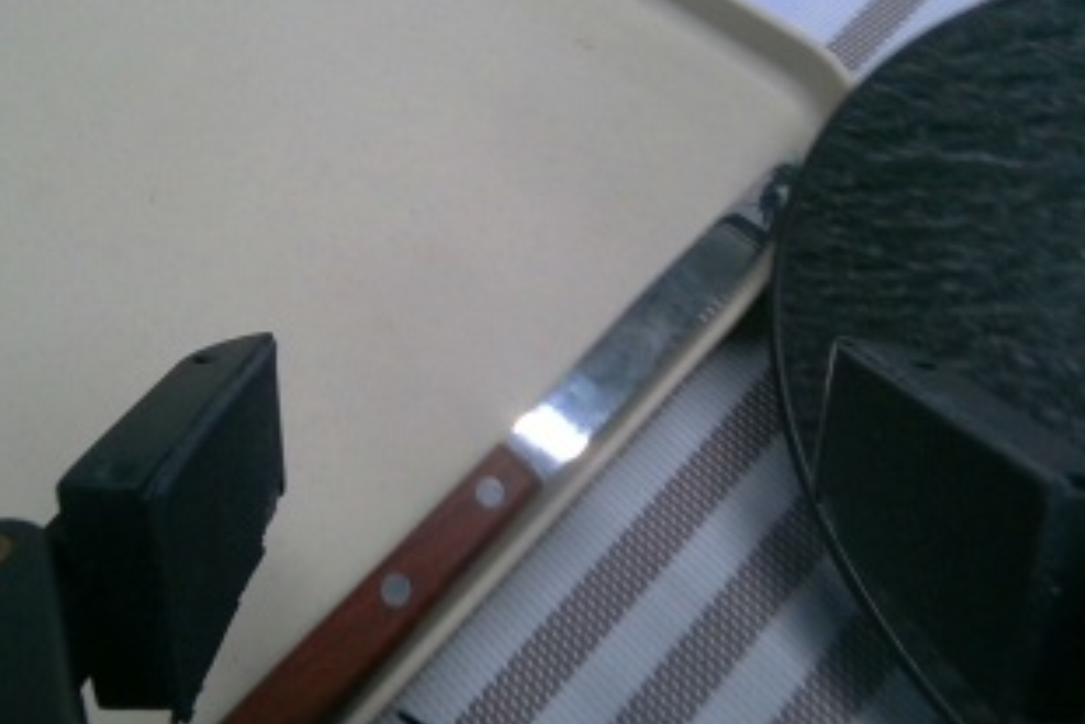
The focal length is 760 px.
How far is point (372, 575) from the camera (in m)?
0.160
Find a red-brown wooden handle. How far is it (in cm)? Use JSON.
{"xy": [285, 711], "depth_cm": 15.2}
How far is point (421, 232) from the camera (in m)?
0.198
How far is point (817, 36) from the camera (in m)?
0.215
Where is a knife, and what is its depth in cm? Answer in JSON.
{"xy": [705, 292], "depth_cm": 18.1}
